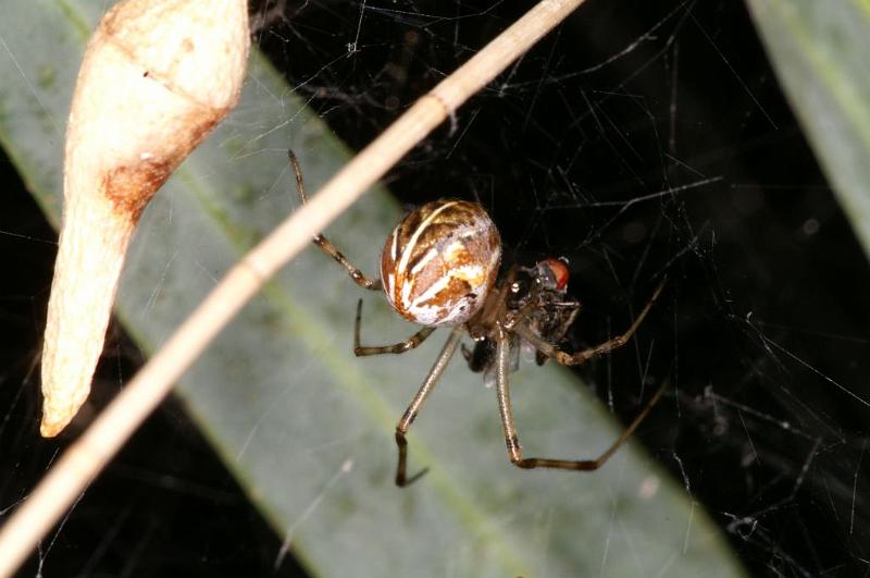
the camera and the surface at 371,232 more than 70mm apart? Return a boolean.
false
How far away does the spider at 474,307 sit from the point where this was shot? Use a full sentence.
The z-distance from the camera to the spider at 474,307 is 35mm.
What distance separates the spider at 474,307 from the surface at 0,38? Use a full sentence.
Measured point to point, the spider at 474,307 and the surface at 0,38 are 15mm apart.
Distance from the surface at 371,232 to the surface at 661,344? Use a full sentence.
The surface at 371,232 lies at a distance from the surface at 661,344 of about 12mm.
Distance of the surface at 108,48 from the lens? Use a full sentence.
Measured from the camera, the surface at 108,48 is 24mm away.
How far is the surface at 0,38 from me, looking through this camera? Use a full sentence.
From where the picture was taken, the surface at 0,38 is about 28mm away.
